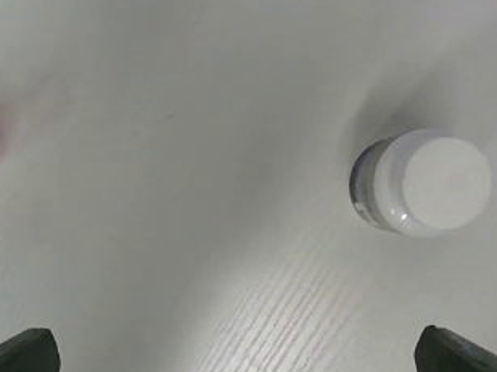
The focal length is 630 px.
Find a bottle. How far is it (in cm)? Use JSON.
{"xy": [420, 184], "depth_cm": 26.4}
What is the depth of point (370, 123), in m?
0.344
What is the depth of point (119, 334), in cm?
35.4
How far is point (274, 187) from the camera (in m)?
0.347
